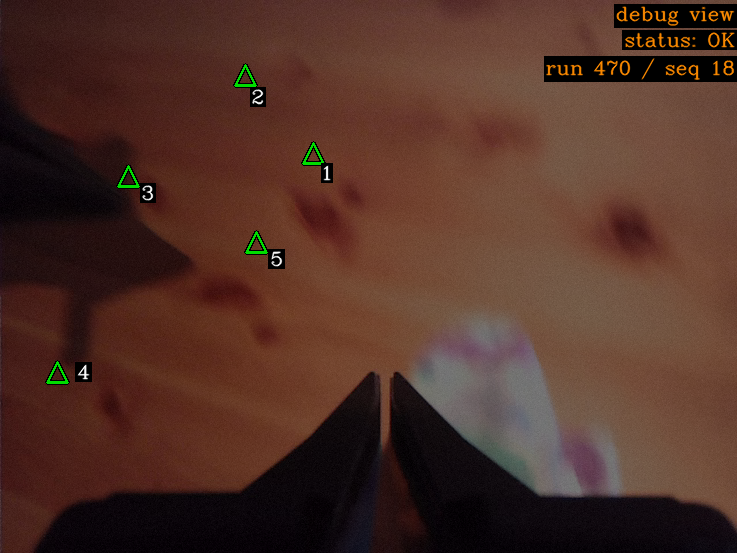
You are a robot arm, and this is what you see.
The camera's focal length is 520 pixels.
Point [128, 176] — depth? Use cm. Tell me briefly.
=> Depth: 40.5 cm.
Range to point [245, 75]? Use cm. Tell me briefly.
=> 42.9 cm.
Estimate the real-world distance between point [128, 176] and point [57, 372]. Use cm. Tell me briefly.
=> Looks like 15.4 cm.
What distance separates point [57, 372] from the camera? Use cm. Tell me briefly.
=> I'd estimate 34.5 cm.
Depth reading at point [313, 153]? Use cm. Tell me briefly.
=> Approximately 38.5 cm.
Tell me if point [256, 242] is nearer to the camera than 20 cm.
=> no
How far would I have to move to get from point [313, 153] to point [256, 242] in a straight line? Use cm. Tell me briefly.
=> Somewhere around 8.0 cm.
